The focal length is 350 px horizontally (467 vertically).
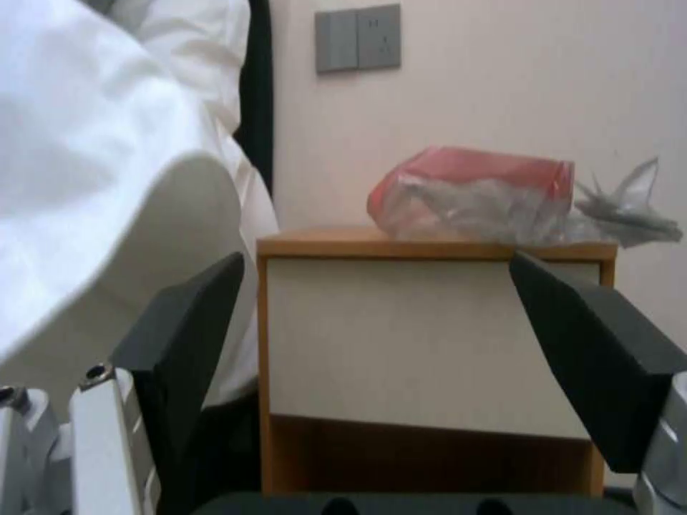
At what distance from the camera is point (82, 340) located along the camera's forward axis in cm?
21.2

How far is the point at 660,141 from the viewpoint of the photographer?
0.63 m

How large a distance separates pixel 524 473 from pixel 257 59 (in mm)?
745

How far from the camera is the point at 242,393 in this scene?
484 millimetres

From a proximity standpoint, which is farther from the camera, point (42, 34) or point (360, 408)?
point (360, 408)

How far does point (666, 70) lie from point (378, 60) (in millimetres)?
511

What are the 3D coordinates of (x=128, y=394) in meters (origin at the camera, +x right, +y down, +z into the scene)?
(-0.044, 0.021, 0.071)

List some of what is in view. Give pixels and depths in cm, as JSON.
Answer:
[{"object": "bag", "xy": [486, 194], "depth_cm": 32.4}, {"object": "switch plate", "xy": [362, 37], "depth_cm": 70.1}]

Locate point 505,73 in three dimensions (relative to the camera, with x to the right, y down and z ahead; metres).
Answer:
(0.307, -0.265, 0.665)

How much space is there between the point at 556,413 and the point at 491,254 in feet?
0.50

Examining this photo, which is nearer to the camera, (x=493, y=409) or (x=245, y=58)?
(x=493, y=409)

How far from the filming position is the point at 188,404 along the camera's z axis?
9.1cm

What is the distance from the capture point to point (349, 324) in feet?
1.33

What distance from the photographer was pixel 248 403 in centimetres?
50.8

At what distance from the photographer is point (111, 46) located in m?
0.17

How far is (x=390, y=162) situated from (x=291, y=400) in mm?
428

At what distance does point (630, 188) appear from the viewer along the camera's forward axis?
1.220 ft

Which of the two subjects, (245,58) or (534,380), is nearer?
(534,380)
